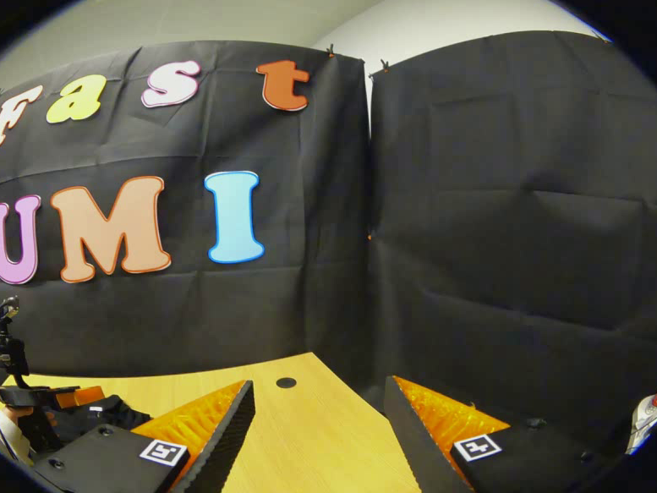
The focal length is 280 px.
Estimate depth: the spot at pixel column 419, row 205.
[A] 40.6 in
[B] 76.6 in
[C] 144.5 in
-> A
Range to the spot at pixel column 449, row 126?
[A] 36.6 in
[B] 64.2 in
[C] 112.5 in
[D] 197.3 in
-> A
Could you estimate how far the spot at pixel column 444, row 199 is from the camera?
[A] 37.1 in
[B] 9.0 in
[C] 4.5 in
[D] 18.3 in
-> A
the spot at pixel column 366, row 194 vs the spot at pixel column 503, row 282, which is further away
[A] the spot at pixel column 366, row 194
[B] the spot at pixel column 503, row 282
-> A
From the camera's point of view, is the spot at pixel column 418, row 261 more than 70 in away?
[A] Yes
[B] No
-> B
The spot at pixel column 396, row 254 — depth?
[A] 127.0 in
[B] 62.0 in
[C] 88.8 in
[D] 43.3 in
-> D
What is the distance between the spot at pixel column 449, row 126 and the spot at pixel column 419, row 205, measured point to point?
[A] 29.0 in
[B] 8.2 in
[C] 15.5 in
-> C
